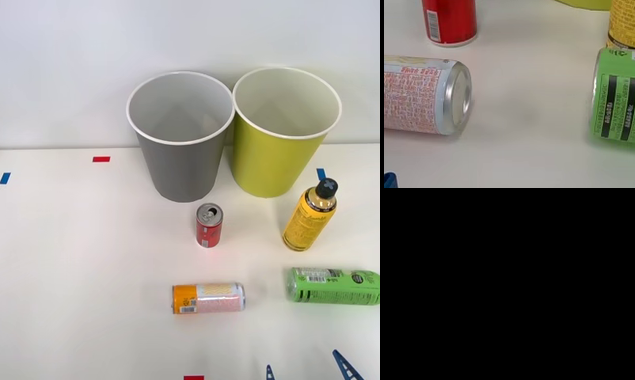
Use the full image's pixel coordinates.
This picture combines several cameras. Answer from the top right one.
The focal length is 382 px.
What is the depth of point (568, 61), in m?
0.367
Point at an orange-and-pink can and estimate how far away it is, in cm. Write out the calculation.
Pixel: (391, 93)
Endpoints: (384, 127), (390, 55)
Span in the image = sqrt((390 - 384)^2 + (127 - 55)^2) = 72 px
Real span ≈ 5.0 cm
Depth = focal length * real span / span in the image = 382 * 5.0 / 72 = 26.5 cm
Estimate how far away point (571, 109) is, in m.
0.304
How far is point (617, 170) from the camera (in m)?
0.251
